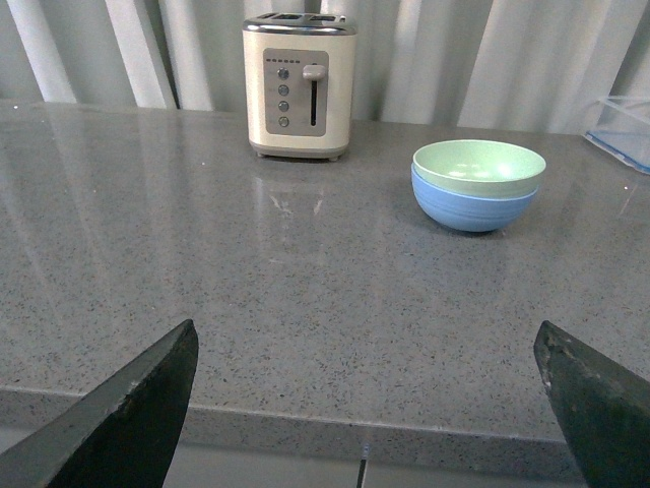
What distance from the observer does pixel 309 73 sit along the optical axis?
0.502m

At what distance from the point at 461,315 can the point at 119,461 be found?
0.293 m

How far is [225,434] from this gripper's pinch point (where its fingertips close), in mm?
192

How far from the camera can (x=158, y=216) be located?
449 millimetres

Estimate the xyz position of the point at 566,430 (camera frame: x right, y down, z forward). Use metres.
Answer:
(0.054, 0.040, 0.089)

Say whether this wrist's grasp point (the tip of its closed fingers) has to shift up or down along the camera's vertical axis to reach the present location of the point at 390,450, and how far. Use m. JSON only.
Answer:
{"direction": "down", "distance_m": 0.101}

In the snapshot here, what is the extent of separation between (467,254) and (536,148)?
0.428 metres

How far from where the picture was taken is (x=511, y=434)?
0.774 ft

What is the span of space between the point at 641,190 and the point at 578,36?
332mm

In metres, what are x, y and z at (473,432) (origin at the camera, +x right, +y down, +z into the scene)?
(0.087, 0.107, 0.237)

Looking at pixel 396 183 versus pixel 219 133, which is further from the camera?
pixel 219 133

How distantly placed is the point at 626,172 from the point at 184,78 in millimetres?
787

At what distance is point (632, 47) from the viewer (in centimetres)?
71.9

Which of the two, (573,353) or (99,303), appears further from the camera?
(99,303)

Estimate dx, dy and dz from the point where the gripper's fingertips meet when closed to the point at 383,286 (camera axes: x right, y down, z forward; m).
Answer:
(0.042, 0.010, 0.251)

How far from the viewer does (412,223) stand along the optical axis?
45.1cm

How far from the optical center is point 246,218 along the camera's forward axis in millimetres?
453

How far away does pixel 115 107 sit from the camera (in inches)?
33.54

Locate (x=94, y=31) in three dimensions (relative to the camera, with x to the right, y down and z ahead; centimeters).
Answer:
(-44.3, -42.1, 77.2)

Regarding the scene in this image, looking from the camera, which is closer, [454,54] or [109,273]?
[109,273]

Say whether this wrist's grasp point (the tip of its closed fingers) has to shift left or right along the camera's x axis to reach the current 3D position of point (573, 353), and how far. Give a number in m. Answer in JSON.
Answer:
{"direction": "right", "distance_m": 0.045}

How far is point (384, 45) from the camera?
74.2 cm

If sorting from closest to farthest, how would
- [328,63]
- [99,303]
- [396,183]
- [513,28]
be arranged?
[99,303], [328,63], [396,183], [513,28]

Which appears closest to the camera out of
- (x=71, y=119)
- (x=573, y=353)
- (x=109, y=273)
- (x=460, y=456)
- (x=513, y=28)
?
(x=573, y=353)

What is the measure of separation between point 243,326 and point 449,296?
0.172 m

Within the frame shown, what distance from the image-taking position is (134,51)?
76.3 cm

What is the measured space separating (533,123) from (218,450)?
0.817m
